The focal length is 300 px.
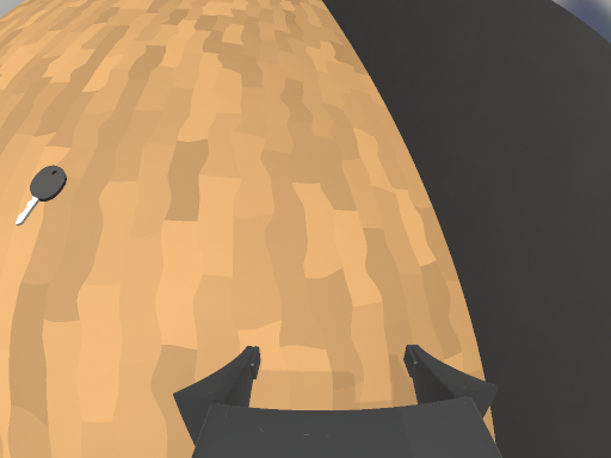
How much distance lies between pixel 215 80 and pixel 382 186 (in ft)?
0.610

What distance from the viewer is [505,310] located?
1.053 ft

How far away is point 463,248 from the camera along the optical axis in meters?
0.405

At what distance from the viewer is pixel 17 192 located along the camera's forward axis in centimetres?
13.2

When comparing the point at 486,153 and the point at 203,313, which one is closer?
the point at 203,313

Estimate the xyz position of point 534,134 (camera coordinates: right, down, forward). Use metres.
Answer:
(0.292, -0.121, 0.285)

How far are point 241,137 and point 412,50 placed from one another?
502 millimetres

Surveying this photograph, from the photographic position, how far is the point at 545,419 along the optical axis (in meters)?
0.222

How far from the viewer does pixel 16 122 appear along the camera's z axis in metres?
0.154

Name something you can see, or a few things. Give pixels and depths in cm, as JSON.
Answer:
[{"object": "key", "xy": [43, 189], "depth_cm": 13.9}]

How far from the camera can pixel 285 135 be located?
23.7 cm

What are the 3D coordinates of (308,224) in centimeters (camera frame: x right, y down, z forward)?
(0.2, -0.3, 19.7)

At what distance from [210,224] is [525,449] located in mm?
456

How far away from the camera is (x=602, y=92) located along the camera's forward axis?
183mm

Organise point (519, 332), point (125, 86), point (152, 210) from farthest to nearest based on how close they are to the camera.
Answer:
1. point (519, 332)
2. point (125, 86)
3. point (152, 210)

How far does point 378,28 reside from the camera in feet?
2.057

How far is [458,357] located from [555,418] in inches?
9.20
